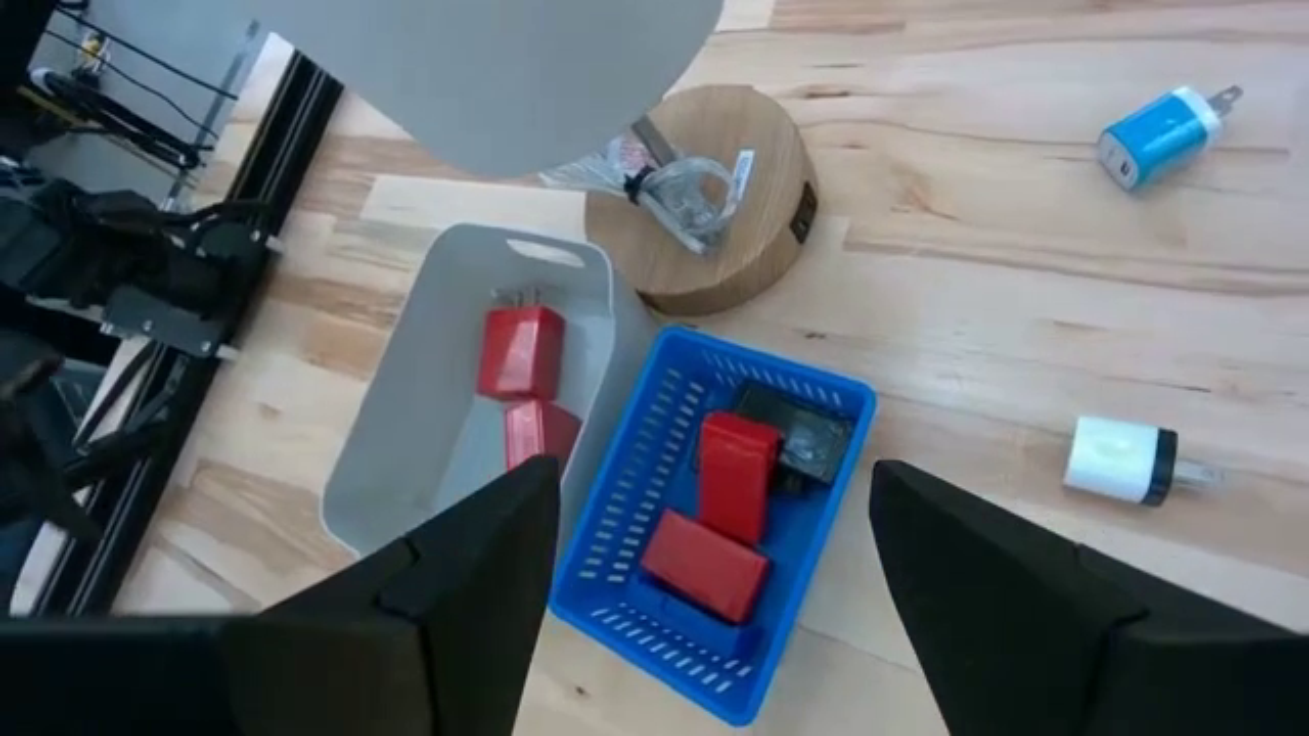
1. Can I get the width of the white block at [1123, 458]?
3.1 cm.
